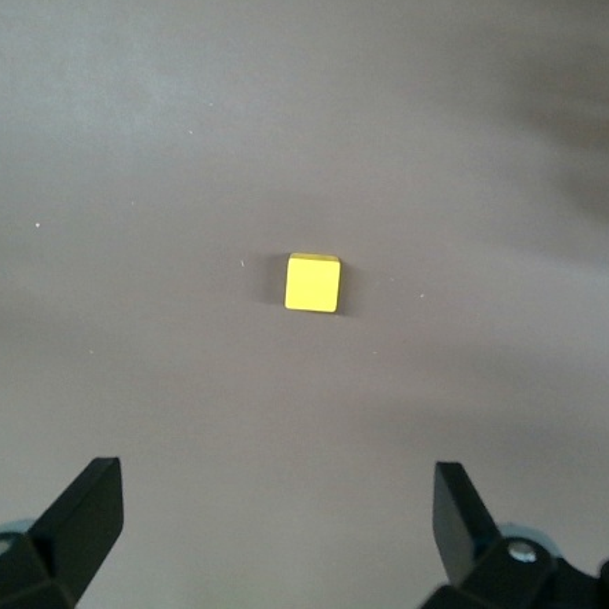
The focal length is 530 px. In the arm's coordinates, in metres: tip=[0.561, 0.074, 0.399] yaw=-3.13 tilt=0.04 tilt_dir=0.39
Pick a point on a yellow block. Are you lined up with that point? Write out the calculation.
Yellow block: pixel (312, 272)
Where the gripper would land: (316, 294)
Gap right in the image ≈ -0.004 m
Gap up in the image ≈ 0.022 m
Image right, in the arm's axes = (cos(yaw), sin(yaw)) = (cos(-3.13), sin(-3.13)) = (-1.000, -0.012)
Image up, in the arm's axes = (-sin(yaw), cos(yaw)) = (0.012, -1.000)
Move = gap right × image right + gap up × image up = -0.004 × (-1.000, -0.012) + 0.022 × (0.012, -1.000) = (0.004, -0.022) m
New position = tip + move = (0.561, 0.074) + (0.004, -0.022) = (0.565, 0.052) m
Distance to move = √(0.004² + (-0.022)²) = 0.022 m
Lined up (within 0.02 m)? 0.022 ≥ 0.02, so no
